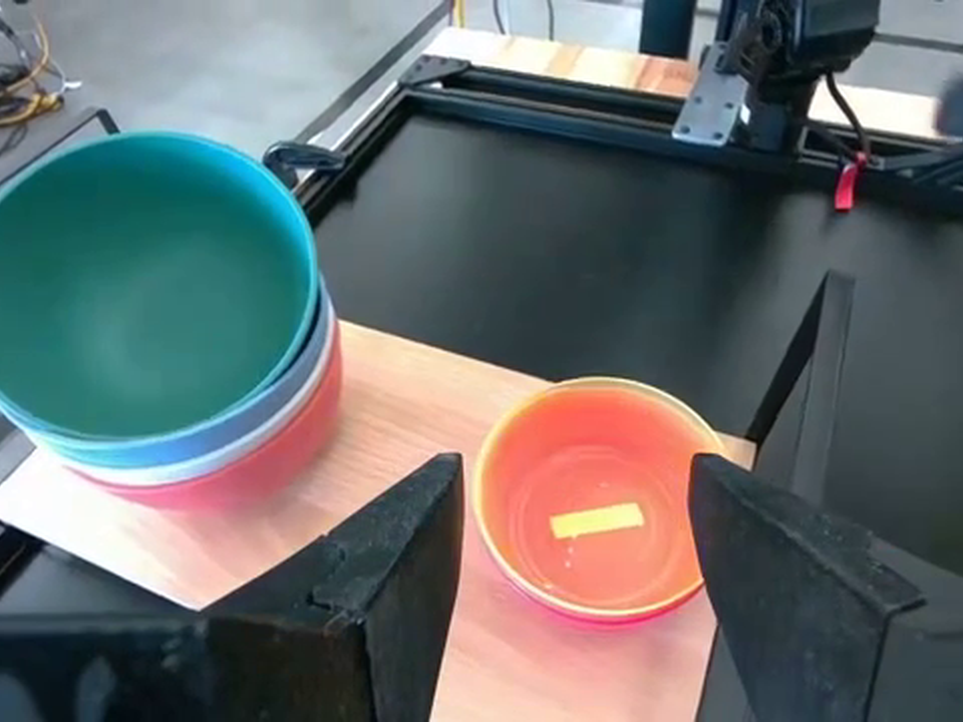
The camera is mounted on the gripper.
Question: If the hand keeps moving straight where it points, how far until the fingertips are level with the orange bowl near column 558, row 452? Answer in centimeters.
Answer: Roughly 20.9 centimeters.

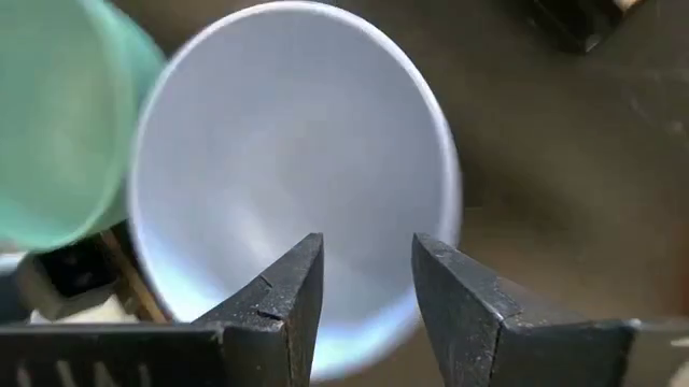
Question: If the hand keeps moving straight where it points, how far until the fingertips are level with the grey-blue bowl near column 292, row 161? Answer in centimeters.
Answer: Roughly 10.1 centimeters.

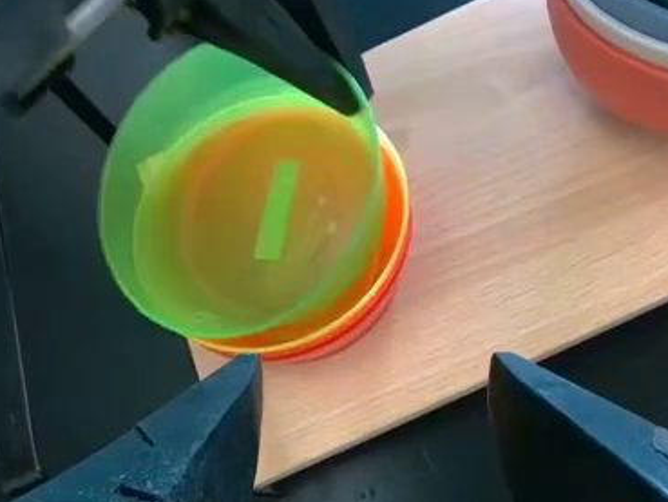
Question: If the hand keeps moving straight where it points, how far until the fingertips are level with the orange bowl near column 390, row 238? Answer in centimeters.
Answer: Roughly 13.1 centimeters.

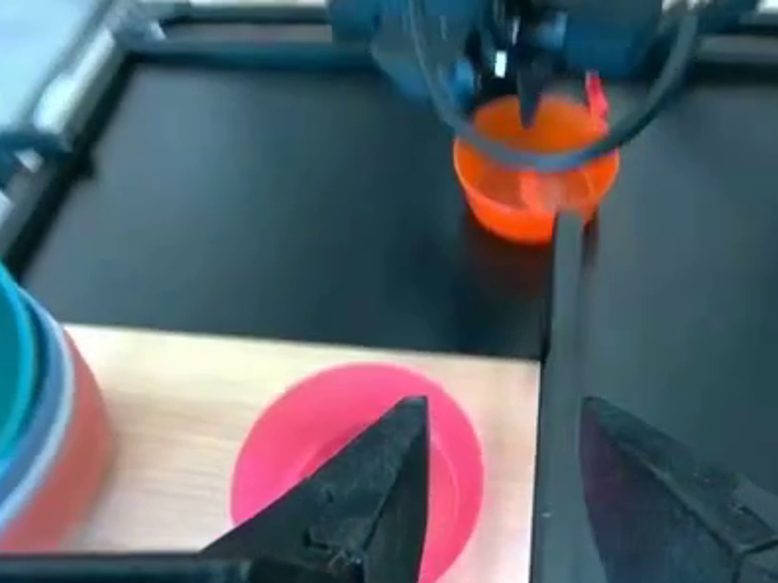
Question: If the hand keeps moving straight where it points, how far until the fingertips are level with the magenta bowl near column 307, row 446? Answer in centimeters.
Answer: Roughly 18.0 centimeters.

